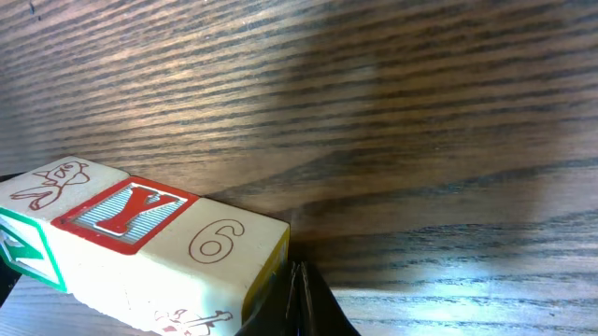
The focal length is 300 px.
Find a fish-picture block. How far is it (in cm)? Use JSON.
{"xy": [169, 258], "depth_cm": 7.8}
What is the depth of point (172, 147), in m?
0.097
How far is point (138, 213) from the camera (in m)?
0.091
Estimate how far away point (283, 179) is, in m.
0.087
